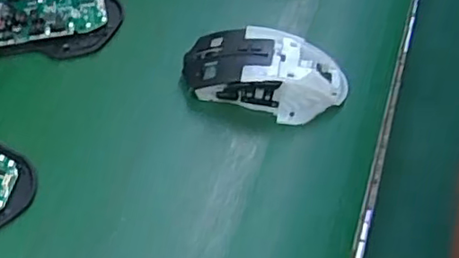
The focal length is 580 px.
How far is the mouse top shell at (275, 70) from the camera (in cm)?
41.7
